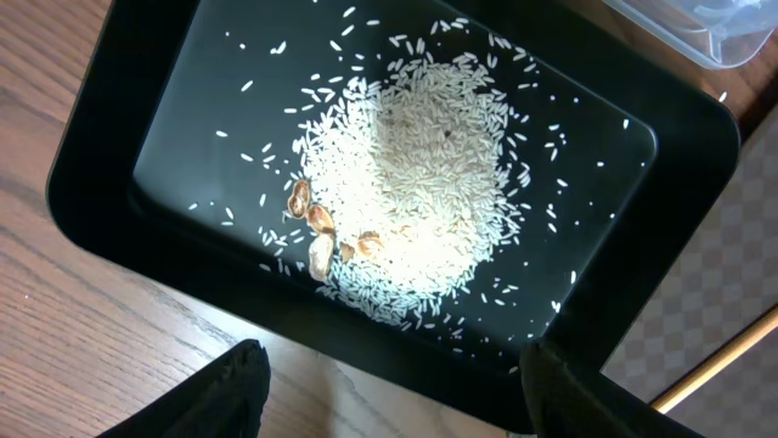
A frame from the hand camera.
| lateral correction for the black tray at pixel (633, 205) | right |
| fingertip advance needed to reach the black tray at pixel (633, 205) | 131 mm |
